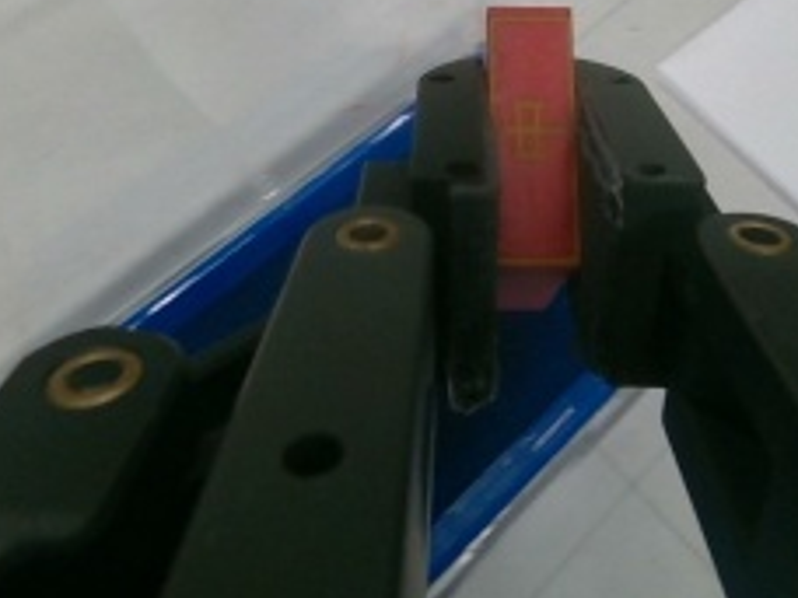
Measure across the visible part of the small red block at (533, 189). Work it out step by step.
Real span: about 4.4 cm
Endpoints: (529, 7), (537, 308)
Span in the image = sqrt((537 - 529)^2 + (308 - 7)^2) = 301 px
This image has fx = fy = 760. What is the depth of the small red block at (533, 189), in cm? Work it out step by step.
Depth = focal length * real span / span in the image = 760 * 4.4 / 301 = 11.1 cm
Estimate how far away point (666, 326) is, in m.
0.089
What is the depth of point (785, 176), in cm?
20.8
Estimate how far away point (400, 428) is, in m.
0.056
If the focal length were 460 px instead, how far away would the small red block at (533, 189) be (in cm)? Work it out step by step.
Depth = focal length * real span / span in the image = 460 * 4.4 / 301 = 6.7 cm
